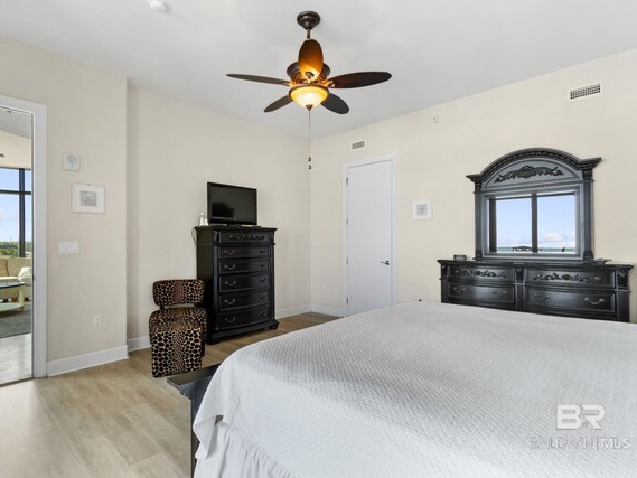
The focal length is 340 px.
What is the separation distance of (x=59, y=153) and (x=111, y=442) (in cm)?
254

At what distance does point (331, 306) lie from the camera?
18.2ft

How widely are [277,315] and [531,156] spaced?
388cm

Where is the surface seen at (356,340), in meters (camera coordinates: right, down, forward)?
(0.18, 0.48, 1.63)

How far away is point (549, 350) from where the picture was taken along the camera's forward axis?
58.4 inches

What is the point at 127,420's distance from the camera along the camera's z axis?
7.49 ft

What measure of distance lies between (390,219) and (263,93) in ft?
7.74

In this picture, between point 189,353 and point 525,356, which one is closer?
point 525,356

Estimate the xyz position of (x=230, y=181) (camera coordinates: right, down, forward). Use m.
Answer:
(-1.24, -0.80, 4.75)

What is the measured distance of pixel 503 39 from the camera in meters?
2.97

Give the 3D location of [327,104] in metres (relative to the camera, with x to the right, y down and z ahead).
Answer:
(0.07, -1.16, 2.95)

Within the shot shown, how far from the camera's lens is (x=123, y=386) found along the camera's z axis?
2.81 metres

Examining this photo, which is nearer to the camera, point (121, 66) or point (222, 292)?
point (121, 66)

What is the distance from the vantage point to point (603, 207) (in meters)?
3.30

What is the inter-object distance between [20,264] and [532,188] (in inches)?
199

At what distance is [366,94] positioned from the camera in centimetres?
399

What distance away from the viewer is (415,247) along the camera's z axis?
15.0ft

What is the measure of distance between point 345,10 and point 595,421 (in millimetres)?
2765

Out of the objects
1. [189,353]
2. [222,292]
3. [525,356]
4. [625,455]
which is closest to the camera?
[625,455]

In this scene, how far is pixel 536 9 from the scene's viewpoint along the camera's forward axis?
102 inches

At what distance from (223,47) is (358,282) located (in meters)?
3.53

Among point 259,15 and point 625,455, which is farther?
point 259,15

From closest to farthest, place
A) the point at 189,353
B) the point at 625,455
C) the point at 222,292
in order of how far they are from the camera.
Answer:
1. the point at 625,455
2. the point at 189,353
3. the point at 222,292
